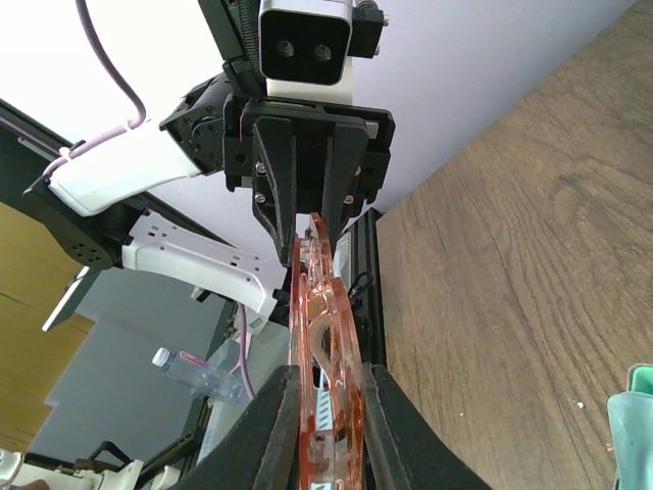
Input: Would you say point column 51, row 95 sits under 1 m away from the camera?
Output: Yes.
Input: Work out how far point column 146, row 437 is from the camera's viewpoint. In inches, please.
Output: Approx. 114.2 in.
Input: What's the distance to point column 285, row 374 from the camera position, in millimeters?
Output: Approx. 86 mm.
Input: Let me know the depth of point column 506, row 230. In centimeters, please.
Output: Approx. 46.9 cm.
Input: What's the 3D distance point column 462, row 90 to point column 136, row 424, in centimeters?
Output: Approx. 320.4 cm.
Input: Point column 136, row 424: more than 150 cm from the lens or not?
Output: Yes.
